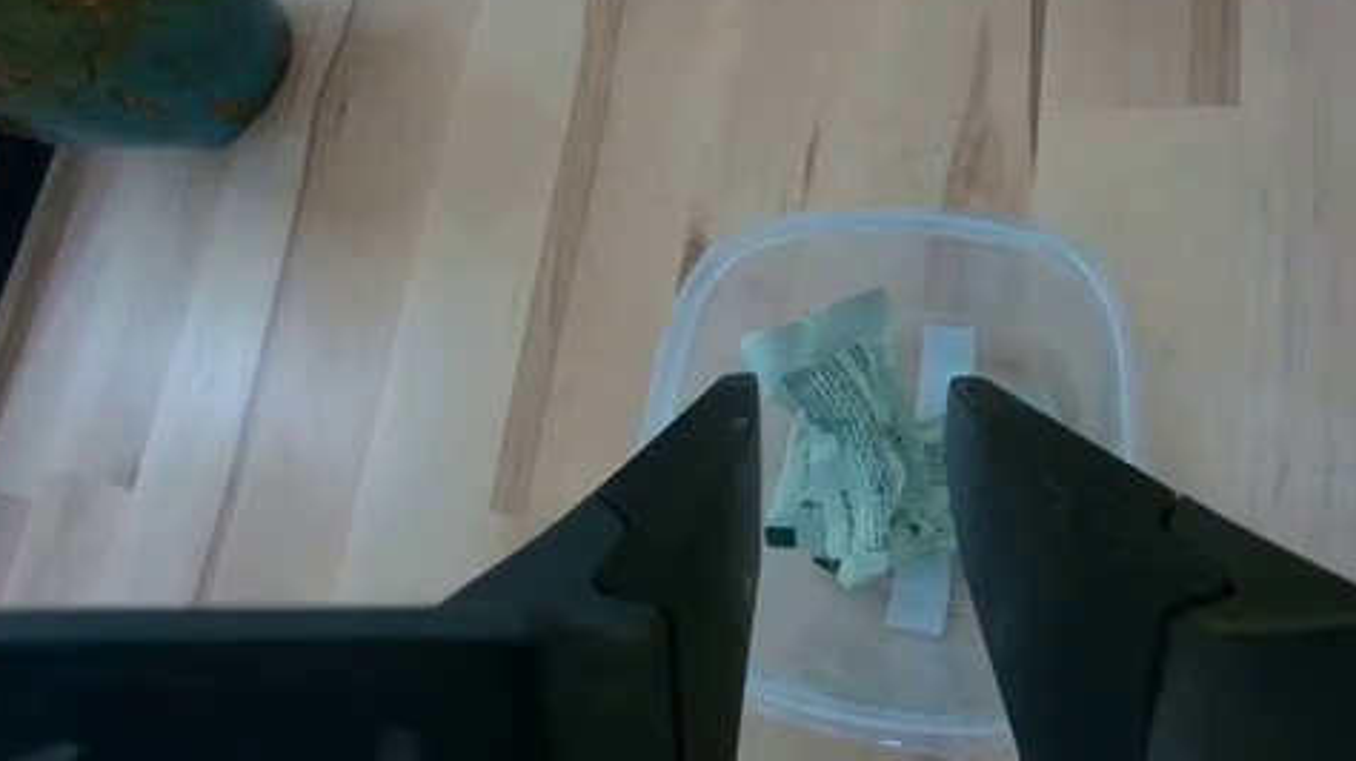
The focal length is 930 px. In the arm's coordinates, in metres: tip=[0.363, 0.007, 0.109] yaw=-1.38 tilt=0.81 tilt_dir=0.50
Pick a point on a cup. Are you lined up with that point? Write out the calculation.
Cup: pixel (67, 18)
Where the gripper would land if it went straight down: (965, 522)
Gap right in the picture ≈ -0.209 m
Gap up in the picture ≈ 0.125 m
Picture right, in the arm's axes = (cos(yaw), sin(yaw)) = (cos(-1.38), sin(-1.38)) = (0.190, -0.982)
Picture up, in the arm's axes = (-sin(yaw), cos(yaw)) = (0.982, 0.190)
Move = gap right × picture right + gap up × picture up = -0.209 × (0.190, -0.982) + 0.125 × (0.982, 0.190) = (0.083, 0.229) m
New position = tip + move = (0.363, 0.007) + (0.083, 0.229) = (0.446, 0.236) m
Distance to move = √(0.083² + 0.229²) = 0.244 m
Lined up (within 0.02 m)? 0.244 ≥ 0.02, so no
